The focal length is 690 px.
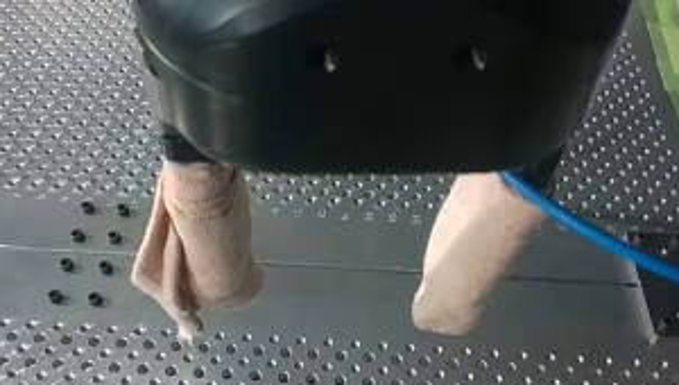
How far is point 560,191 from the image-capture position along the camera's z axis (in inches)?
24.01

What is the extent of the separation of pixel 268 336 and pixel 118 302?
118 millimetres

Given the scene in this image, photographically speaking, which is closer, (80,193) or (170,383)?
(170,383)

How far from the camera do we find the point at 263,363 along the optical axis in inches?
18.98

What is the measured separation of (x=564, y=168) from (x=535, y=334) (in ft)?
0.594

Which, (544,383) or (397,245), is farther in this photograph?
(397,245)

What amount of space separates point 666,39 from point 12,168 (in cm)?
67.4

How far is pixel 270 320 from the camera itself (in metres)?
0.506

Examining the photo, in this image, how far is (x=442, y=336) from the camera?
1.654 ft

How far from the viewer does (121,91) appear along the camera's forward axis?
0.675 metres

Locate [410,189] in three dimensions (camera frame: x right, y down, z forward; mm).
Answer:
(62, -3, 604)

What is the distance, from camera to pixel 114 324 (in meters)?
0.497

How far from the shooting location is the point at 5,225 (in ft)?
1.820

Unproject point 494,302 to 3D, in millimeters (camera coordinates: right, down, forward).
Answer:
(119, 84, 529)

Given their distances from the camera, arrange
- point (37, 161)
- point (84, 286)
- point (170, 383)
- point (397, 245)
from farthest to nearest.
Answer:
point (37, 161) > point (397, 245) > point (84, 286) > point (170, 383)

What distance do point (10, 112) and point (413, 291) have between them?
0.417m

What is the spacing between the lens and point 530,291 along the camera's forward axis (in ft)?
1.760

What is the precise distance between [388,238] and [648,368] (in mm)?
211

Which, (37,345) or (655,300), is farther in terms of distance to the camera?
(655,300)

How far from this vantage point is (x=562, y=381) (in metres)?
0.486

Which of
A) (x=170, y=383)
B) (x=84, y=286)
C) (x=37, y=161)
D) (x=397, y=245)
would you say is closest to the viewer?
(x=170, y=383)

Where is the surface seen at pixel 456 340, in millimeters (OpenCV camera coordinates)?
(85, 109, 503)

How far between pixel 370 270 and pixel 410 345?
72mm
